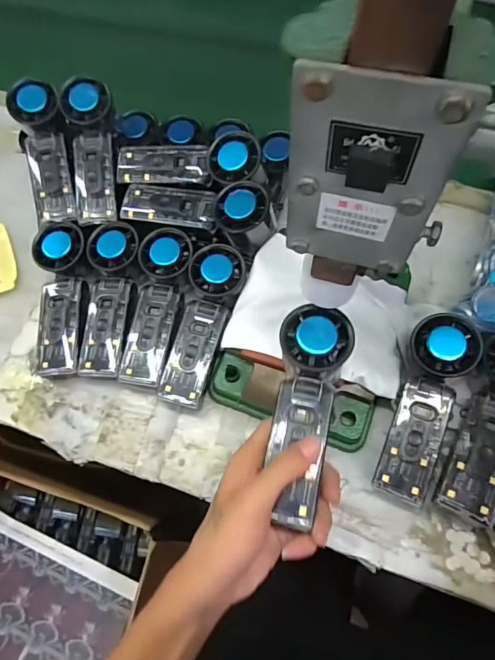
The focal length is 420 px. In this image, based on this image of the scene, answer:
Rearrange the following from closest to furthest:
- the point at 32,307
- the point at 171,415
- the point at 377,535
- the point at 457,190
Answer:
1. the point at 377,535
2. the point at 171,415
3. the point at 32,307
4. the point at 457,190

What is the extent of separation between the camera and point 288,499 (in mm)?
303

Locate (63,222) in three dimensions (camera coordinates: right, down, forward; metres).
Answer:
(-0.200, -0.116, 0.461)

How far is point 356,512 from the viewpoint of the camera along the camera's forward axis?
0.383 meters

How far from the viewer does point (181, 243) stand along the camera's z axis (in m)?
0.444

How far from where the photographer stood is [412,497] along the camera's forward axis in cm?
35.4

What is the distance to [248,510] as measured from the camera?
275mm

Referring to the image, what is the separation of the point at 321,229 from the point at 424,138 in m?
0.081

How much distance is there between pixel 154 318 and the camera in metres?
0.428

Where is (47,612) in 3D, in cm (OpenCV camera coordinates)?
(-35.3, 50.0, 75.1)

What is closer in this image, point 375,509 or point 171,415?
point 375,509

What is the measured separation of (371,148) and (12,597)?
0.948m

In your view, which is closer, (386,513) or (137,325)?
(386,513)

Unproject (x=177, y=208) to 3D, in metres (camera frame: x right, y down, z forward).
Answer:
(-0.073, -0.127, 0.441)

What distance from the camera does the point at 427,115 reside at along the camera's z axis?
167 millimetres

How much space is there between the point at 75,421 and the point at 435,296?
398 mm

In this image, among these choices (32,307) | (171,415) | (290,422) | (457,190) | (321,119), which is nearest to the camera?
(321,119)

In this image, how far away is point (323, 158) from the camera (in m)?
0.203

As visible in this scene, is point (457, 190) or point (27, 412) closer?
point (27, 412)

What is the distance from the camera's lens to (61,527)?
84.1 centimetres

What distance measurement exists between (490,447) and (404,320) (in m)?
0.135

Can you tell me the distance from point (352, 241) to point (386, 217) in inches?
1.19

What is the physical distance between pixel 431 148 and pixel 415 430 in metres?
0.254
